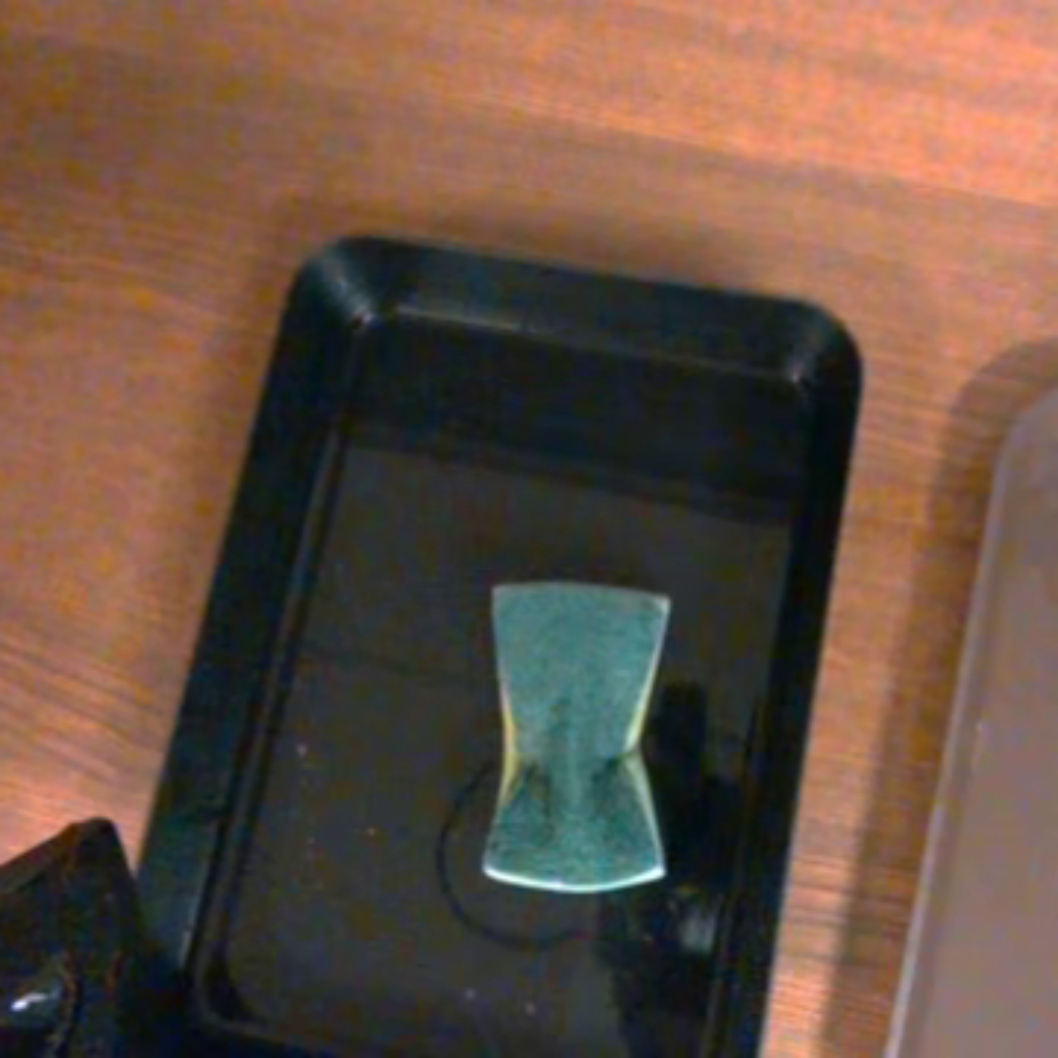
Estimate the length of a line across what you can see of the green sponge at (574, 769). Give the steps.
Actual span ≈ 9.1 cm
Edges: (572, 892), (579, 586)
Span in the image = √((579 − 572)² + (892 − 586)²) = 306 px
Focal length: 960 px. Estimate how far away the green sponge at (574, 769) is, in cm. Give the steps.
Depth = focal length × actual span / span in the image = 960 × 9.1 / 306 = 28.5 cm
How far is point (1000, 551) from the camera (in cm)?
32.2
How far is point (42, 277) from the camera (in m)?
0.37
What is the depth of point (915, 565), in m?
0.33
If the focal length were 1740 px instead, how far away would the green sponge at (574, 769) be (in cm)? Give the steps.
Depth = focal length × actual span / span in the image = 1740 × 9.1 / 306 = 51.7 cm
